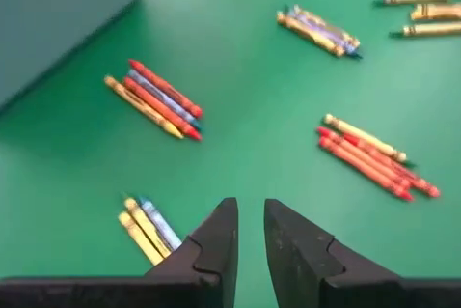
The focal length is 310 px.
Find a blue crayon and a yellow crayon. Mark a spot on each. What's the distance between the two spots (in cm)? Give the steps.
Blue crayon: at (134, 73), depth ≈ 29.9 cm
Yellow crayon: at (115, 85), depth ≈ 29.3 cm
Offset in the image plane ≈ 2.1 cm
Depth offset = 29.9 - 29.3 = 0.6 cm
Total distance = √(offset in the image plane² + depth offset²) = √(2.1² + 0.6²) = 2.2 cm
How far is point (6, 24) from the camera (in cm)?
22.8
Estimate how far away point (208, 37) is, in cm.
32.3
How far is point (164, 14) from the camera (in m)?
0.33
